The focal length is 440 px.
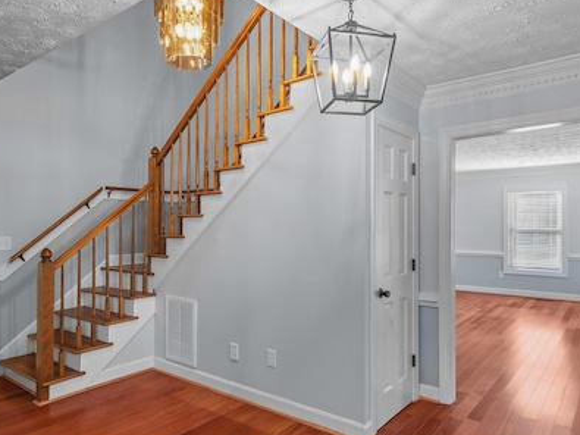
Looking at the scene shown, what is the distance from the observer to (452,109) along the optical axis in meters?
3.37

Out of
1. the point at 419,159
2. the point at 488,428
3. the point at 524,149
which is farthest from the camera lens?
the point at 524,149

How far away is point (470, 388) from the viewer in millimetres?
3663

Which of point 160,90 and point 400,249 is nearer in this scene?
point 400,249

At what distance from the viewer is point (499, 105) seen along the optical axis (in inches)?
125

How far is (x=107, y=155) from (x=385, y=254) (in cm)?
336

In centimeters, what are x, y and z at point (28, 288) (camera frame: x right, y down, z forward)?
(-248, 68, 411)

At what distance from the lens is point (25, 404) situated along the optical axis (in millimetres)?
3179

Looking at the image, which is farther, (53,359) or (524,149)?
(524,149)

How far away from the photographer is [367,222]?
275 centimetres

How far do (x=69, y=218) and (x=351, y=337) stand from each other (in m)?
3.16

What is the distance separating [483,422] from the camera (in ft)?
9.98

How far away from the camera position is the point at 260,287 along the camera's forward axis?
3239 mm

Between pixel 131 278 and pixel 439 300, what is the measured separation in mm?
2665

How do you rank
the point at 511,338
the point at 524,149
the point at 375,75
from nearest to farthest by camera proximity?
the point at 375,75, the point at 511,338, the point at 524,149

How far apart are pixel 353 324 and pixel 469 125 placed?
5.64ft

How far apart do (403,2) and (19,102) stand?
363 cm

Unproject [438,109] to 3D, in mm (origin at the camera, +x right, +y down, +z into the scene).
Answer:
(1154, -838, 3441)

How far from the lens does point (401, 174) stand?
3.25 m

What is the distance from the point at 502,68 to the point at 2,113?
4159 millimetres

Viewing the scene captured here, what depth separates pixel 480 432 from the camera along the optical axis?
2.89 meters

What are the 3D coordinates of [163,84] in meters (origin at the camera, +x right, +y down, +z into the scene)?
(-1.57, -1.65, 5.43)
